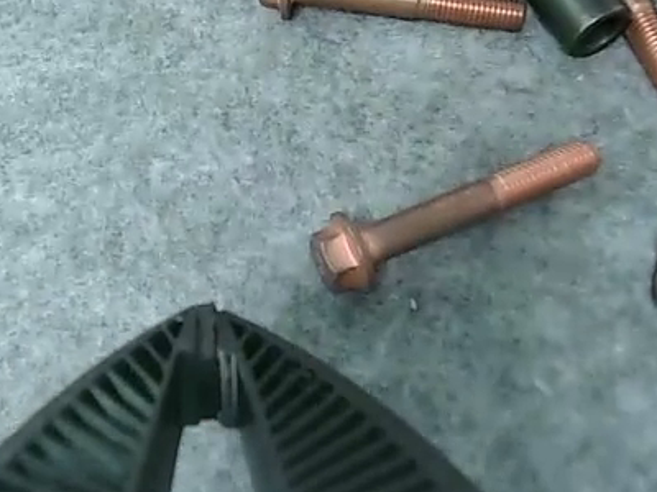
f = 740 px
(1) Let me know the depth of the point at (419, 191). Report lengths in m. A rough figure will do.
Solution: The depth is 0.19 m.
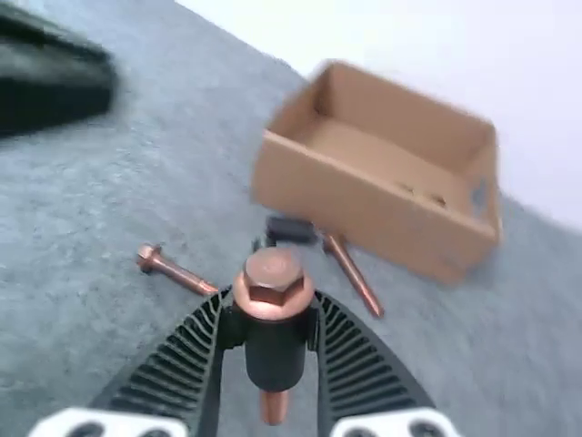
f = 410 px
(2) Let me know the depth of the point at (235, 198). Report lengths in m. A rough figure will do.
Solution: The depth is 0.34 m.
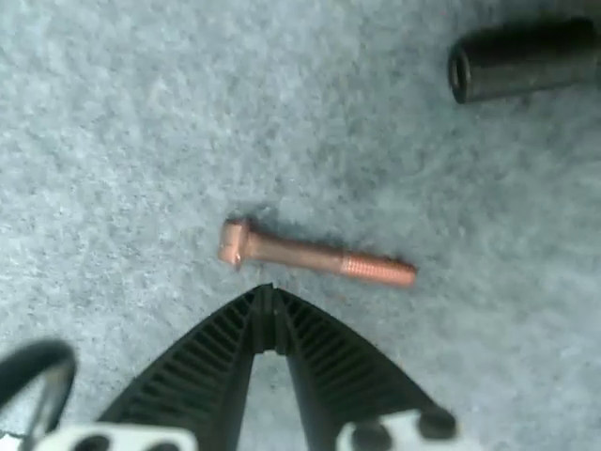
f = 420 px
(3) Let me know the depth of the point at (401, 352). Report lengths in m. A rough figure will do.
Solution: The depth is 0.19 m.
